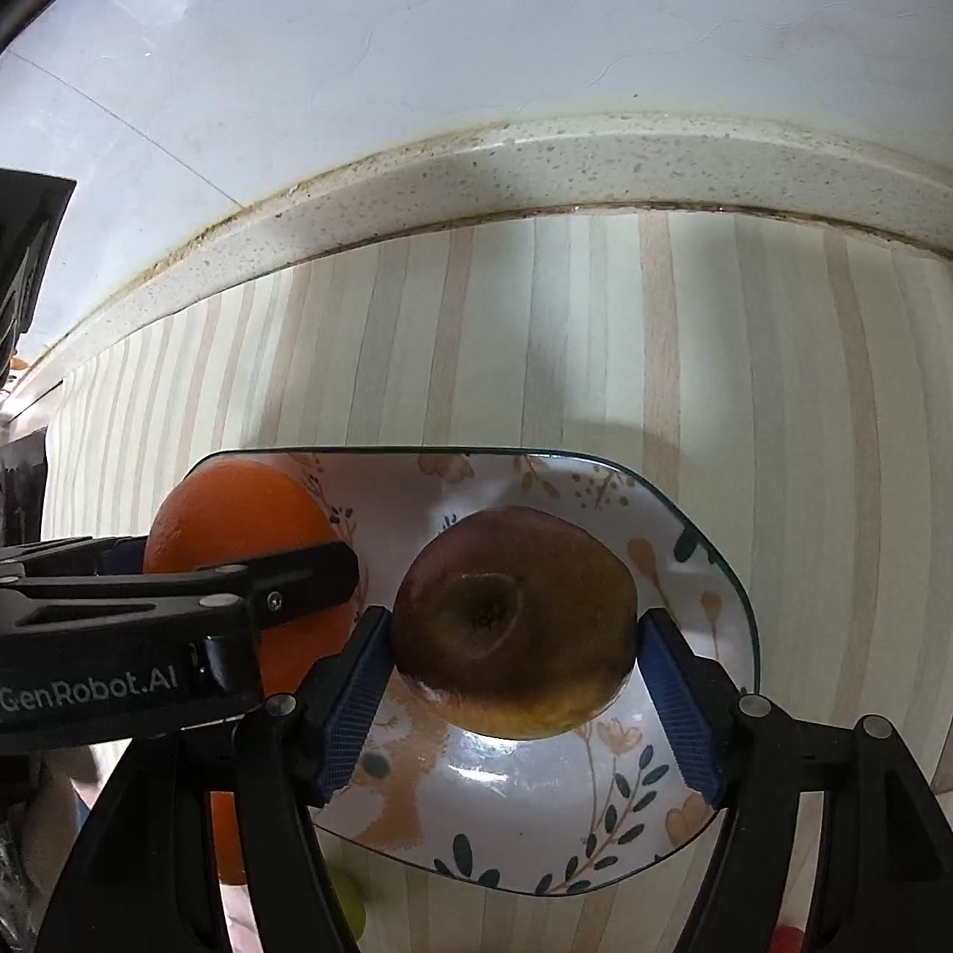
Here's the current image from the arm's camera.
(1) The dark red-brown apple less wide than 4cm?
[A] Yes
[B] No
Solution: [B]
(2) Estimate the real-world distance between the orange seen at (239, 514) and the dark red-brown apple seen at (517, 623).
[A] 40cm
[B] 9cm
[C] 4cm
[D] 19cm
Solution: [B]
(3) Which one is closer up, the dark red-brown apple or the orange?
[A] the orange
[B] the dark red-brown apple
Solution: [B]
